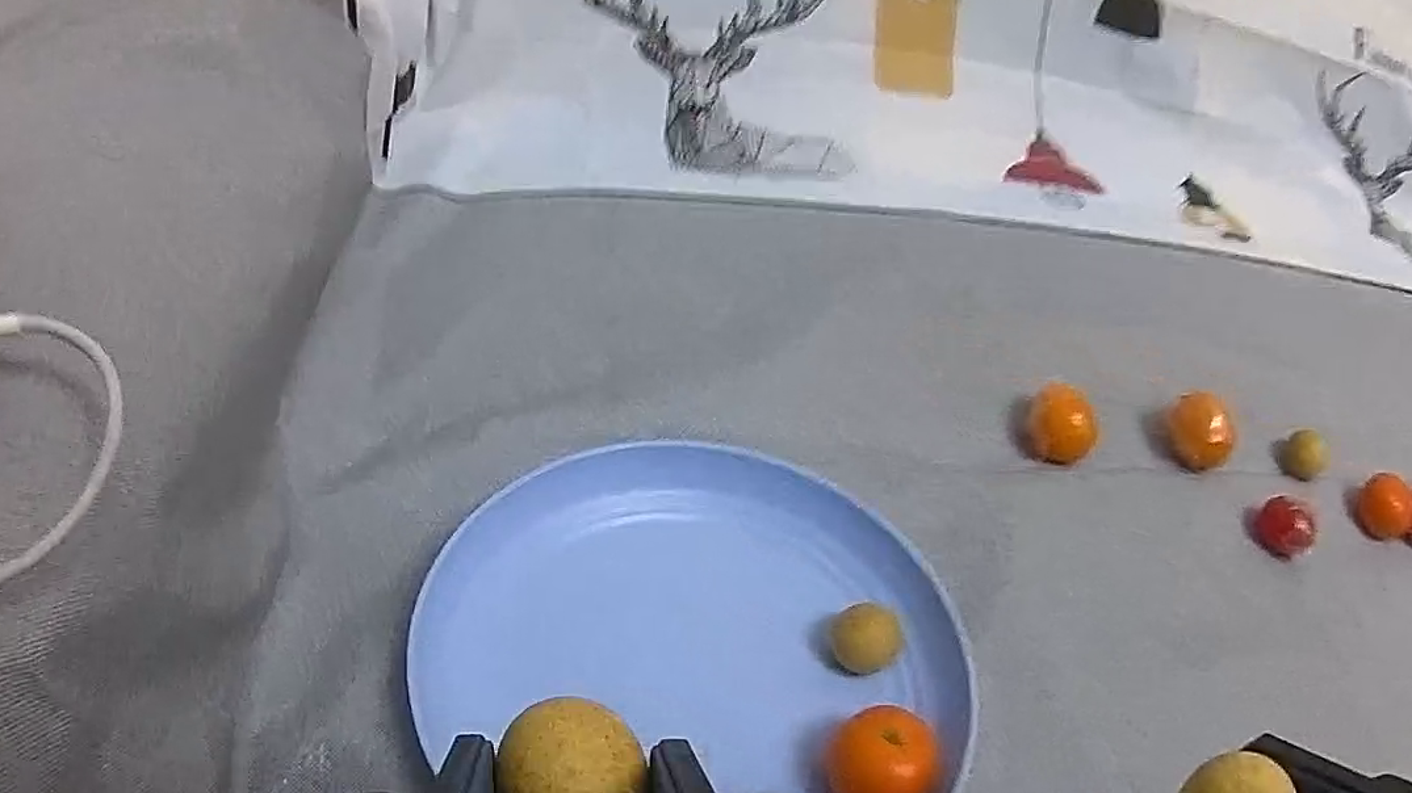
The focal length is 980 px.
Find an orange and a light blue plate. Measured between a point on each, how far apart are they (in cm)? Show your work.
Orange: pixel (883, 760), depth: about 30.0 cm
Light blue plate: pixel (578, 556), depth: about 37.4 cm
Difference across the image: about 11.8 cm
Depth difference = 37.4 - 30.0 = 7.4 cm
Straight-line distance = sqrt(difference across the image^2 + depth difference^2) = sqrt(11.8^2 + 7.4^2) = 13.9 cm
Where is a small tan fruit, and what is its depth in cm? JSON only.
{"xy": [867, 638], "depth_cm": 34.3}
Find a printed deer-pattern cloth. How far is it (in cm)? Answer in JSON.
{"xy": [867, 42], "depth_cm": 59.6}
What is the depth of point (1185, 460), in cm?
43.3
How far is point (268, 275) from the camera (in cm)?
32.9
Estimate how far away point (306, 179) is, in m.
0.368
